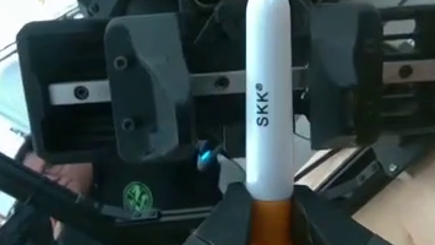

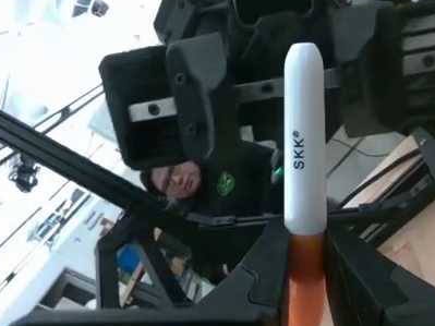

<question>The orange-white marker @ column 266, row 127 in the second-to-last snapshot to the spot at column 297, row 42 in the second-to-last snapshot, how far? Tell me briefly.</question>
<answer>I get 78 mm.</answer>
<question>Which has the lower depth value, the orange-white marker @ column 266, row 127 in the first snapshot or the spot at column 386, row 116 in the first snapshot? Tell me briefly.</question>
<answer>That's the orange-white marker @ column 266, row 127 in the first snapshot.</answer>
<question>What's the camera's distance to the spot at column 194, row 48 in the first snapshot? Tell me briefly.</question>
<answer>The camera is 190 mm from the spot at column 194, row 48 in the first snapshot.</answer>
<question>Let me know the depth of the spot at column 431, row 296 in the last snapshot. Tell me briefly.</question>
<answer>57 mm, roughly.</answer>
